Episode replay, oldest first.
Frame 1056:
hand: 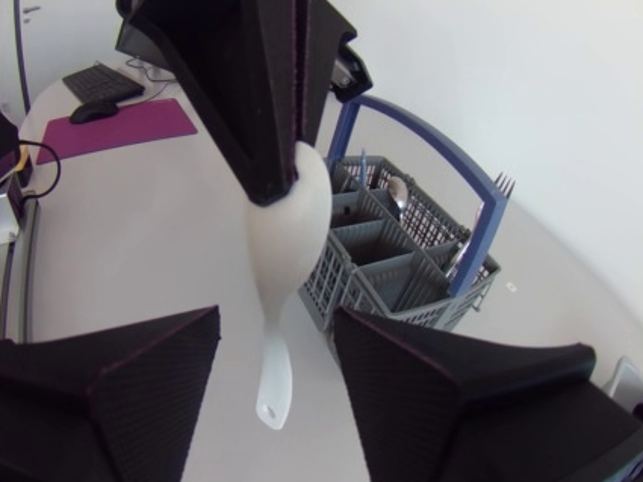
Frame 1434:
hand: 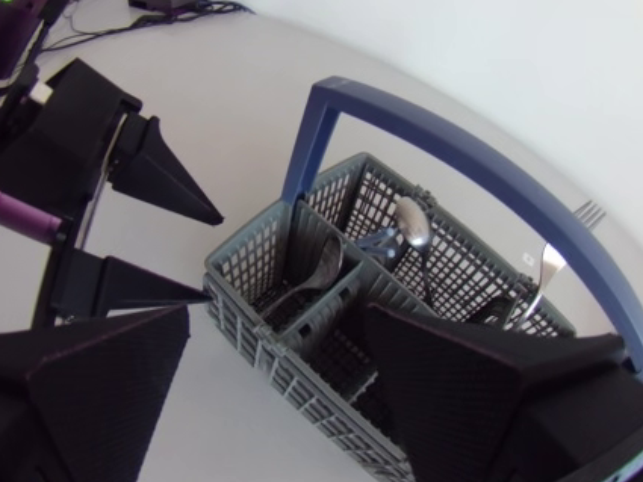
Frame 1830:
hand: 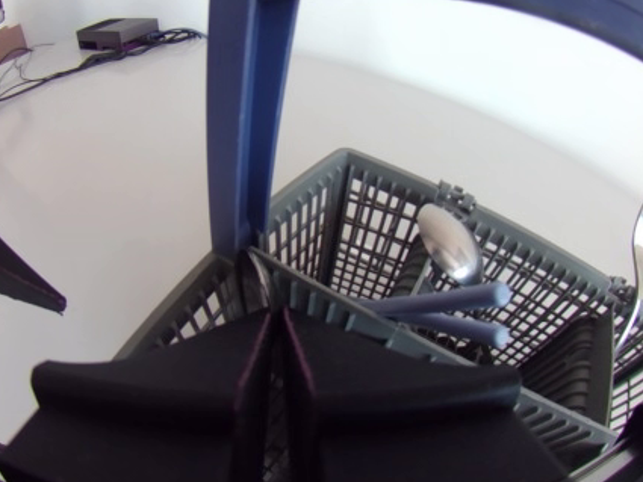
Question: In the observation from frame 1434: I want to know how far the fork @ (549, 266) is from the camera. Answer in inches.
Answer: 7.9 inches

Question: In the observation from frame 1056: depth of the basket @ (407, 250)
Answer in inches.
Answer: 12.7 inches

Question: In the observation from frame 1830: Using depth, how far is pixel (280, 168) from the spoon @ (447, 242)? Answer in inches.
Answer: 9.4 inches

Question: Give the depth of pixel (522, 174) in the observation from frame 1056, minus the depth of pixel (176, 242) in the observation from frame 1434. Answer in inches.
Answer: 13.9 inches

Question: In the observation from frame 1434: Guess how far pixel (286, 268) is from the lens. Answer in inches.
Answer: 10.8 inches

